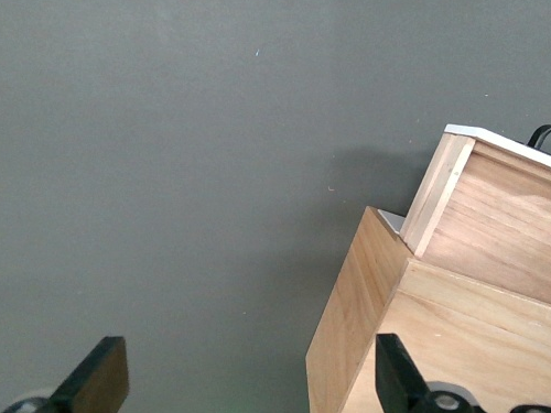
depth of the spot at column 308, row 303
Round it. 25in.
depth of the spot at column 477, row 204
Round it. 17in.
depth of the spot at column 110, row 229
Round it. 24in.
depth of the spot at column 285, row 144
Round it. 23in.
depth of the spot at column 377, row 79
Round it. 22in.
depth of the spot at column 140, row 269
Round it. 25in.
